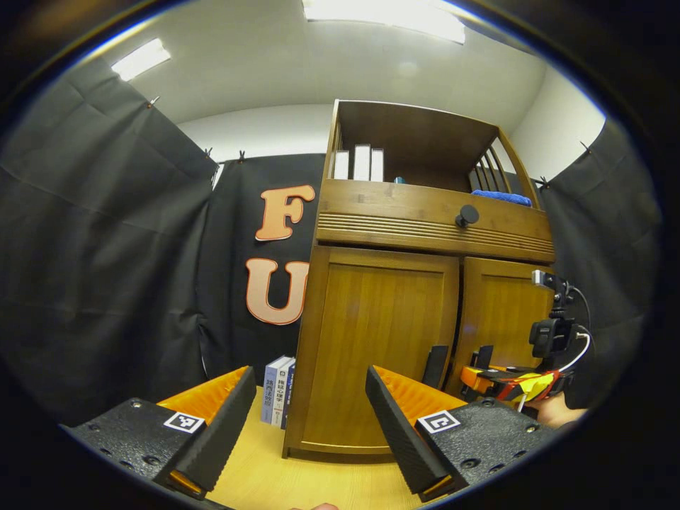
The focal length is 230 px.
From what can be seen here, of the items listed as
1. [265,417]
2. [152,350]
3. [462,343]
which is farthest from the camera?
[152,350]

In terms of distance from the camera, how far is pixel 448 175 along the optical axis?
869 mm

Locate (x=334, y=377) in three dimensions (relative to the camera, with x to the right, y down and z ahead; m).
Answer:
(-0.003, 0.240, 0.342)

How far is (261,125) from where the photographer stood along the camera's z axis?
6.798 ft

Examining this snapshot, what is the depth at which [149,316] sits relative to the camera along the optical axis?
1.965 ft

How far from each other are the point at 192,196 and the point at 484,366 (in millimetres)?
1298

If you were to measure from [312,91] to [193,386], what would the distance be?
309.9cm

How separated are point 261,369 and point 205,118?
3410 millimetres

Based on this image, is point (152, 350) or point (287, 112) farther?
point (287, 112)

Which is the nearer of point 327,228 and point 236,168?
point 327,228

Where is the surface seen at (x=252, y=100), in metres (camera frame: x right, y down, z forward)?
(-1.021, -2.234, 2.085)

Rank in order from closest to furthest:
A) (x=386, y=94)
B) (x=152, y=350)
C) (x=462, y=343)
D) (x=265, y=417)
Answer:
(x=462, y=343), (x=265, y=417), (x=152, y=350), (x=386, y=94)

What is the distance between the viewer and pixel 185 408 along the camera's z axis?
0.067 meters

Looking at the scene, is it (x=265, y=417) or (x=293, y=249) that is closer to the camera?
(x=265, y=417)

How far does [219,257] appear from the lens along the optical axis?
0.964 m

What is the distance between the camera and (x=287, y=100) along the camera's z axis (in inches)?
83.06

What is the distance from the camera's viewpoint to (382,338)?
36.0 centimetres

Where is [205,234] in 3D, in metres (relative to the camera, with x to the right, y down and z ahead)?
(-0.652, -0.116, 0.961)

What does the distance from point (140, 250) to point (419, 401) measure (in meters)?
0.936

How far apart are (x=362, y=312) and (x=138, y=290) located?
2.580ft

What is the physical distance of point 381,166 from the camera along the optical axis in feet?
1.795

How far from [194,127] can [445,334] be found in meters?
3.565

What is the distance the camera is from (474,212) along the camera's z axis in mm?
365
